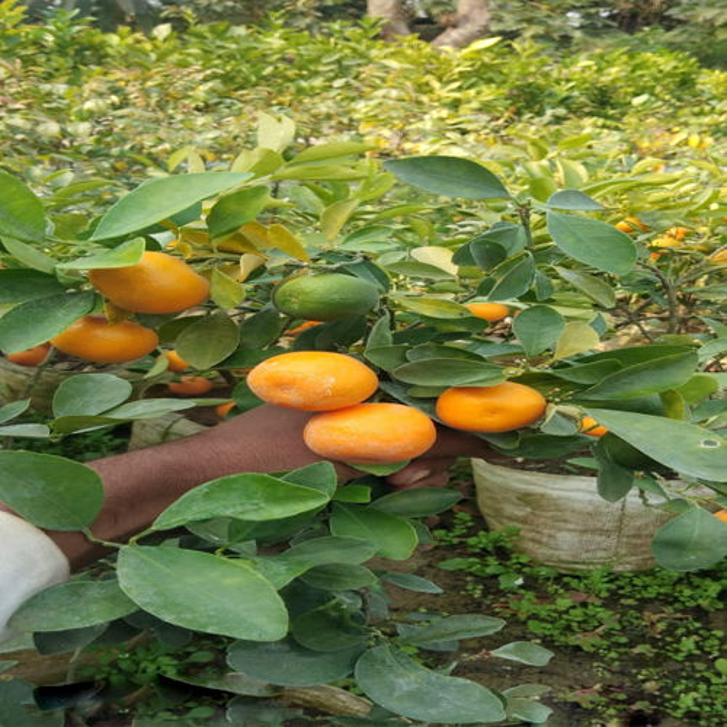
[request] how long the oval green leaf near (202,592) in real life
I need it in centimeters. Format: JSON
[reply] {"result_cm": 6.1}
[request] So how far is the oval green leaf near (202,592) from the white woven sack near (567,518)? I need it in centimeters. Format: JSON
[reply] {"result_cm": 122.6}
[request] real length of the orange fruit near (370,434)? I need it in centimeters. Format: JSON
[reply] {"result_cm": 5.7}
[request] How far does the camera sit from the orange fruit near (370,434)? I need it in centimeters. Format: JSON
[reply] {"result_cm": 57.9}
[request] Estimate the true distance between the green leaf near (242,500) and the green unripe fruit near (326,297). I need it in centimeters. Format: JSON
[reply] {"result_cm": 14.1}
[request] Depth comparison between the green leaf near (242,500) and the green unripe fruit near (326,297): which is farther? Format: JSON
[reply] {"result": "green unripe fruit"}
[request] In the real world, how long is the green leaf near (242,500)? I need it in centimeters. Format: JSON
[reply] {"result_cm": 6.3}
